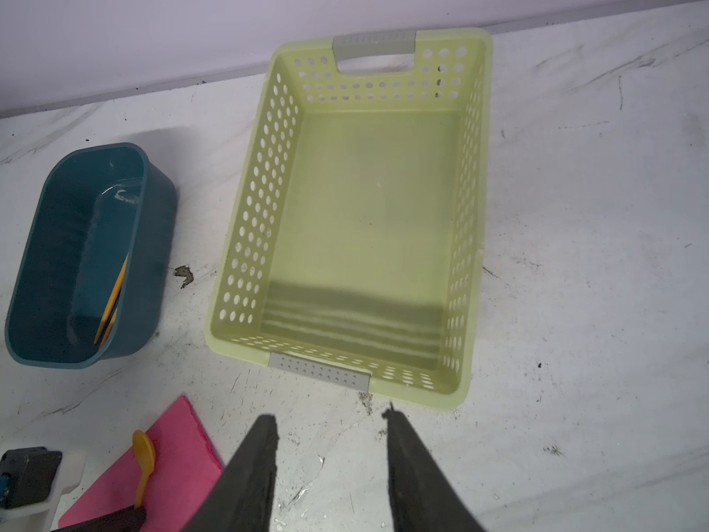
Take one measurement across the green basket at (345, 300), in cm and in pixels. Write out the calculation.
Real size ≈ 29.3 cm
Opposite edges: (331, 381), (415, 32)
Size in pixels = √((415 - 331)² + (381 - 32)²) = 359 px
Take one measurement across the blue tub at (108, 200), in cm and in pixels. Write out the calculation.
Real size ≈ 17.0 cm
Opposite edges: (26, 244), (166, 270)
Size in pixels = √((166 - 26)² + (270 - 244)²) = 142 px
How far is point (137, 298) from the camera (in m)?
0.330
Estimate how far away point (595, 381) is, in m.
0.248
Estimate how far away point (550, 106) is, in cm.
31.0
